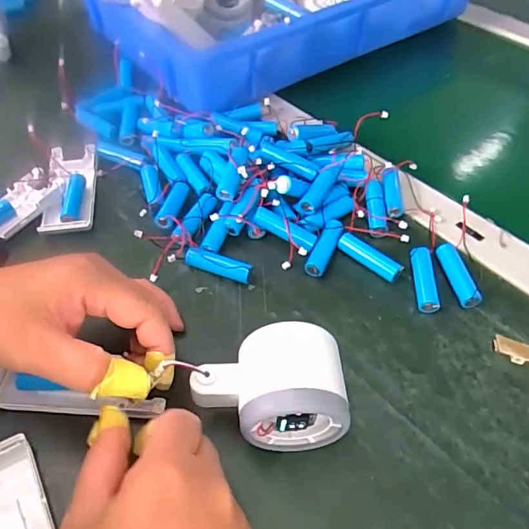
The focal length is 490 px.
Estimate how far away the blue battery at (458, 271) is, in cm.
35.0
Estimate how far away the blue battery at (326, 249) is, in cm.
37.0
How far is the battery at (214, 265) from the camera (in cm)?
35.9
